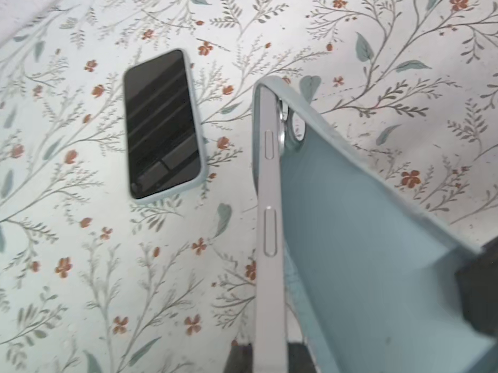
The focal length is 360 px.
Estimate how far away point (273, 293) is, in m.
0.090
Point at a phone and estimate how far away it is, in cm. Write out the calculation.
Pixel: (161, 115)
Endpoints: (126, 131), (199, 119)
Size in pixels = √((199 − 126)² + (131 − 119)²) = 74 px
True size ≈ 7.3 cm
Depth = focal length × true size / size in pixels = 360 × 7.3 / 74 = 35.5 cm
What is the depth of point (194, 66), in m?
0.370
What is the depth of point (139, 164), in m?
0.323
